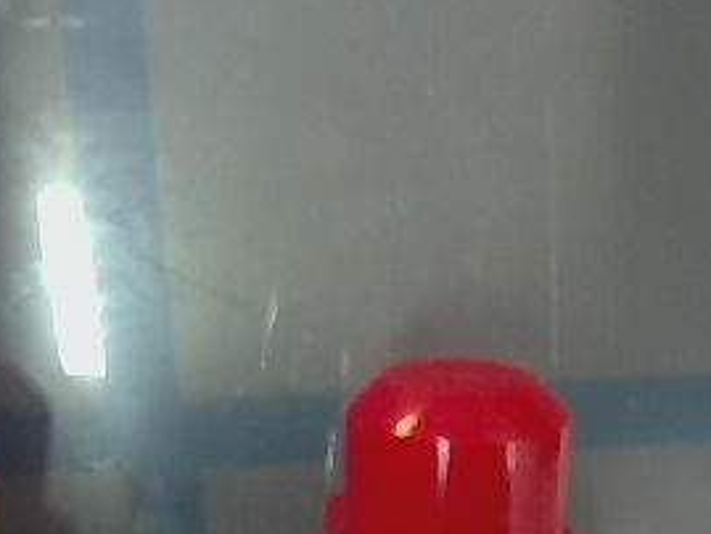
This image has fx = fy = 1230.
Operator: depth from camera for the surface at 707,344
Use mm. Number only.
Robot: 161
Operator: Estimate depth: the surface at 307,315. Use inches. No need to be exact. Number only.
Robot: 6
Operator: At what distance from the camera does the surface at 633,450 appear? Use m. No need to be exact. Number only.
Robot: 0.16
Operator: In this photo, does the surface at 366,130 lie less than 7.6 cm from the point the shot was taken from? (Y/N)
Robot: N
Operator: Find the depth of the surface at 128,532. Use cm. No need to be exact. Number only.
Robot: 16
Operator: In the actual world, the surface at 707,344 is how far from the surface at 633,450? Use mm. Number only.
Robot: 17
